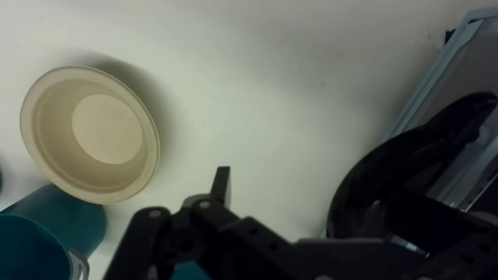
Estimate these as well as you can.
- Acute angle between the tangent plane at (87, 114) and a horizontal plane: 1 deg
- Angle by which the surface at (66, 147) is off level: 58 deg
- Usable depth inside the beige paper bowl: 3.9 centimeters
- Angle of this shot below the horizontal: 69 deg
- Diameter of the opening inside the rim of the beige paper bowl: 14.2 centimeters
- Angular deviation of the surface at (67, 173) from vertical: 34 deg
